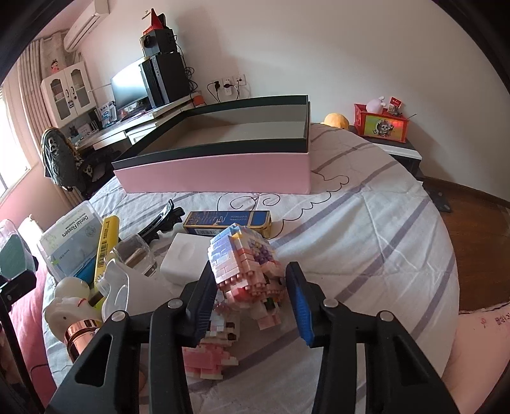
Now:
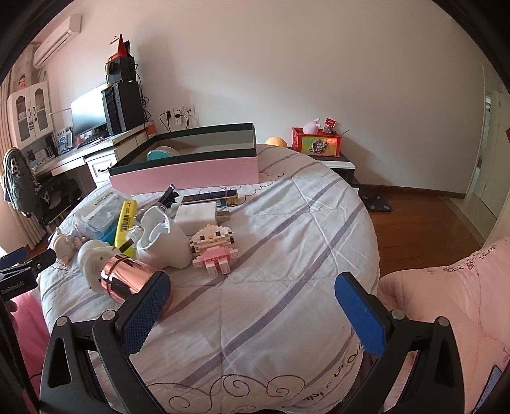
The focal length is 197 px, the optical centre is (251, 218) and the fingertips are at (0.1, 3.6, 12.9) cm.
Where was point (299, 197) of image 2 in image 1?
[370, 236]
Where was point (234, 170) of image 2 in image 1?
[274, 169]
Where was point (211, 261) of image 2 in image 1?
[191, 370]
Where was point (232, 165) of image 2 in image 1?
[272, 162]
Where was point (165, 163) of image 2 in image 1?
[181, 156]
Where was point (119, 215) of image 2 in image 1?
[98, 241]
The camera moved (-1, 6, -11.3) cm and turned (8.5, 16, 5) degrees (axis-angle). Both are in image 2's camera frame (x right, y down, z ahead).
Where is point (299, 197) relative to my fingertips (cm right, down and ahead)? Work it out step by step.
In image 1: (370, 236)
Lens distortion: significant, but it mostly cancels in the depth
Corrected for the turn = (370, 236) rotated by (-8.5, -16, -5) degrees = (308, 255)
Parallax in y = 255 - 197 = 58 px
Pixels from centre = 255 - 218 = 37 px
Depth = (focal length · move down - pixels from centre · move ahead) / parallax = (197 · 6 - 37 · (-11.3)) / 58 = (1182 - (-418.1)) / 58 = 1600.1 / 58 = 27.6 cm
Right of the camera ≈ 6.9 cm
Down from the camera ≈ -3.0 cm
From the fingertips = (right, down, depth) - fingertips = (6.9, -3.0, 27.6) - (0.1, 3.6, 12.9) = (6.8, -6.6, 14.7) cm
Would the fingertips close on that exact spot? no
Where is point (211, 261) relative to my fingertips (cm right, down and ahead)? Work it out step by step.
In image 1: (191, 370)
Lens distortion: too large to triangulate
Estimated depth ≈ 17.0 cm
Right of the camera ≈ -3.5 cm
Down from the camera ≈ 3.9 cm
From the fingertips = (right, down, depth) - fingertips = (-3.5, 3.9, 17.0) - (0.1, 3.6, 12.9) = (-3.6, 0.3, 4.1) cm
Would the fingertips close on that exact spot? no
